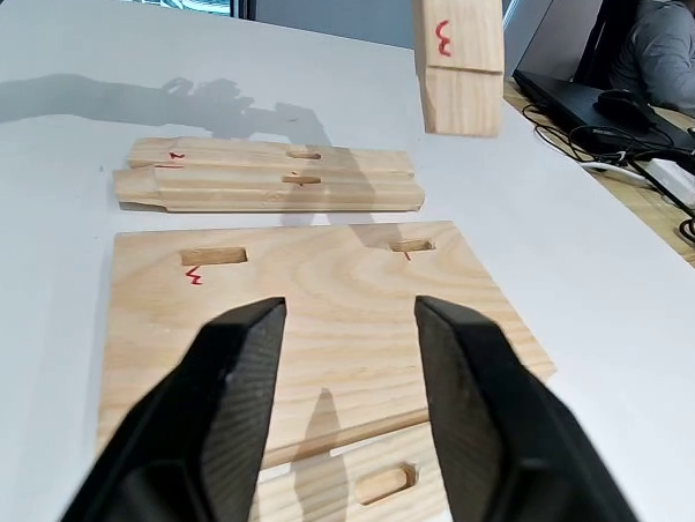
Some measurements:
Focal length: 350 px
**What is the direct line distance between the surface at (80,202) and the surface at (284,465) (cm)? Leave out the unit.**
23

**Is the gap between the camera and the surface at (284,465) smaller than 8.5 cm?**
No.

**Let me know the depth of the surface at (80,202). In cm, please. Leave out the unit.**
25

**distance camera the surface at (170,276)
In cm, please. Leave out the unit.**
19

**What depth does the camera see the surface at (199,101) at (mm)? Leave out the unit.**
379

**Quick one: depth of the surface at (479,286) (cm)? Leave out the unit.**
24

